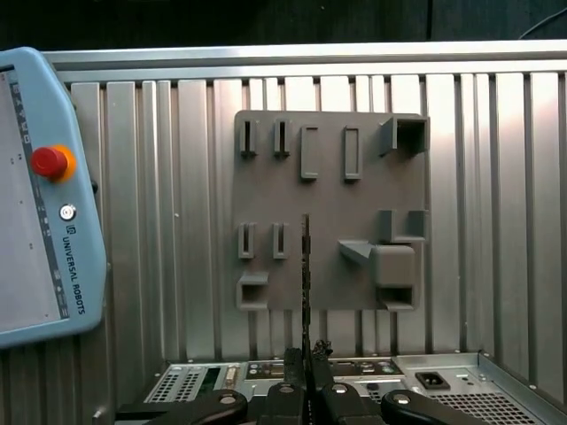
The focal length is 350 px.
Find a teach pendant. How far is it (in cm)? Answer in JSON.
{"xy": [35, 204], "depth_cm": 35.3}
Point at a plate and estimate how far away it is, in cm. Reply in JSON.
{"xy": [355, 204], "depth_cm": 38.4}
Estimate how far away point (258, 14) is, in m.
1.22
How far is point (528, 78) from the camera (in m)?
0.40
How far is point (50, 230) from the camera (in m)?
0.35
